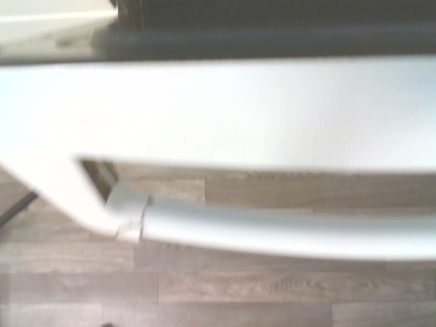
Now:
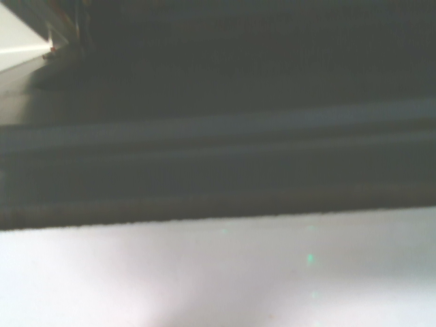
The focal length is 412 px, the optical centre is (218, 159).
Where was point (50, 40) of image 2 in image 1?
[116, 7]
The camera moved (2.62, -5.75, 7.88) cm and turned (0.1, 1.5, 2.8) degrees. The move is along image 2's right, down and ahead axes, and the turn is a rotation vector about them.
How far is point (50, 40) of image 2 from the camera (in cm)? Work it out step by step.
Match in image 1: (116, 7)
Lens distortion: small
Without the rotation = (116, 7) rotated by (-0.1, -1.5, -2.8) degrees = (97, 12)
Parallax in x = 97 - 50 = 47 px
Pixels from centre = 97 - 218 = -121 px
Depth = (focal length * move right - pixels from centre * move ahead) / parallax = (412 * 2.62 - (-121) * 7.88) / 47 = (1079.44 - (-953.48)) / 47 = 2032.92 / 47 = 43.3 cm
